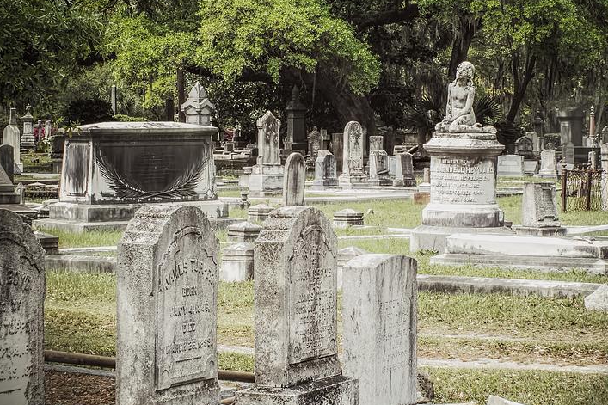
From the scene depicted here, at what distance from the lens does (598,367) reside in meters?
9.55

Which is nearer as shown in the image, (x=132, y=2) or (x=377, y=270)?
(x=377, y=270)

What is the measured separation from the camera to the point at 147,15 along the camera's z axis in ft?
124

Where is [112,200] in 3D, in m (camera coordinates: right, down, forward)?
(-3.57, -0.03, 20.70)

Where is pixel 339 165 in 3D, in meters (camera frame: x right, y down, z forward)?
(1.35, -1.42, 42.28)

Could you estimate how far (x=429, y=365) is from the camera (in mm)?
9633

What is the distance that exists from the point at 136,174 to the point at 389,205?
806 centimetres

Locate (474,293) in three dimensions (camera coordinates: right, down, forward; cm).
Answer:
(205, 110, 1325)

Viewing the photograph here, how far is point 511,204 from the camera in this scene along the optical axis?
27.8 metres

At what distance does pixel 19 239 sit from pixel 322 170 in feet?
87.7

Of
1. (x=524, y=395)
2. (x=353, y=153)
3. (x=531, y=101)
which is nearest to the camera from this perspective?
(x=524, y=395)

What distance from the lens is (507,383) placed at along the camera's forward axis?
29.1 feet

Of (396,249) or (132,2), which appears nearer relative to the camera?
(396,249)

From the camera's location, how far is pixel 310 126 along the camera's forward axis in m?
46.9

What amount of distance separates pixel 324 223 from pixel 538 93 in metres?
54.4

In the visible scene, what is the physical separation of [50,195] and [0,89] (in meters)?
19.4

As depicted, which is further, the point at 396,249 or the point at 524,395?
the point at 396,249

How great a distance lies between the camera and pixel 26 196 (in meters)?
28.8

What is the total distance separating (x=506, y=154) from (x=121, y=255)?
40.2 metres

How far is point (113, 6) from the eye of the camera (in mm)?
37019

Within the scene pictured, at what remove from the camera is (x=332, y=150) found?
140ft

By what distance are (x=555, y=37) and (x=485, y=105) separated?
3.63 metres

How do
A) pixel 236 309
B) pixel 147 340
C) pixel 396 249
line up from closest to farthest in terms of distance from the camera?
pixel 147 340 < pixel 236 309 < pixel 396 249
